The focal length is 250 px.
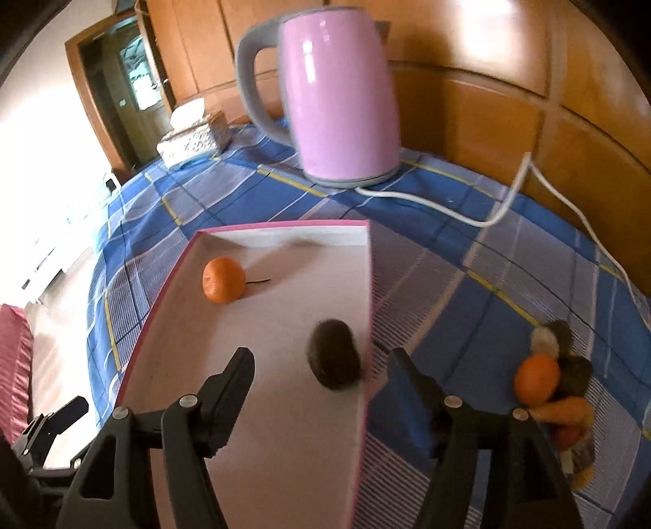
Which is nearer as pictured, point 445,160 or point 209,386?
point 209,386

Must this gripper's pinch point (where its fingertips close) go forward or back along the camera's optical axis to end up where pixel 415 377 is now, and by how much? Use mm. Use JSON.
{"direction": "back", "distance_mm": 44}

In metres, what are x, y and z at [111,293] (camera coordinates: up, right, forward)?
(-0.013, -0.282, 0.251)

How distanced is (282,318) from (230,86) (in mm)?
785

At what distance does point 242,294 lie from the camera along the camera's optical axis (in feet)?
0.70

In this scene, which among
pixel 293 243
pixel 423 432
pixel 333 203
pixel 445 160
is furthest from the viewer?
pixel 445 160

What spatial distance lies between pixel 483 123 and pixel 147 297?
0.49 meters

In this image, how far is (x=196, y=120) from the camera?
0.46m

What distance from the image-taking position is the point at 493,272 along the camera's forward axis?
0.19m

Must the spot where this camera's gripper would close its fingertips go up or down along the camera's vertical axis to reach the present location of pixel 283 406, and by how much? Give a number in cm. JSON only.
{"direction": "down", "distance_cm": 4.4}

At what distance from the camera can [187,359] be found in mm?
179

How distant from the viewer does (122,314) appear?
22.6cm

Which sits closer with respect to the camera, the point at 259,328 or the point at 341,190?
the point at 259,328

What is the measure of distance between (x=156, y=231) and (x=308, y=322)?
1.010 ft

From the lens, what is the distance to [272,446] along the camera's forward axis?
0.435 ft

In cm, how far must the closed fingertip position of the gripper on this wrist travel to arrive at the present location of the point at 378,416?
6.1

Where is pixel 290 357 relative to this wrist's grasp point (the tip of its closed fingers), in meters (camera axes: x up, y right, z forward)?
(-0.015, -0.022, 0.042)

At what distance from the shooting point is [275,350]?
17.6 centimetres

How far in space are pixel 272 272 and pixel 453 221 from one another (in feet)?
0.63

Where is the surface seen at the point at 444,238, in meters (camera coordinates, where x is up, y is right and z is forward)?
(0.044, 0.121, 0.219)

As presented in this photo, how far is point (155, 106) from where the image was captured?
237.2 centimetres

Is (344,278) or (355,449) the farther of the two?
(344,278)

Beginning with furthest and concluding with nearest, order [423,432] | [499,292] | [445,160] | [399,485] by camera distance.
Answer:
[445,160], [499,292], [399,485], [423,432]

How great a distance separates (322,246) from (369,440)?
168mm

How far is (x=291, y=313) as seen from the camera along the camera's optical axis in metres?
0.19

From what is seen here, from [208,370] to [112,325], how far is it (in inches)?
6.59

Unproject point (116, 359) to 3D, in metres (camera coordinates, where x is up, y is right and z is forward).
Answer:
(-0.080, -0.214, 0.189)
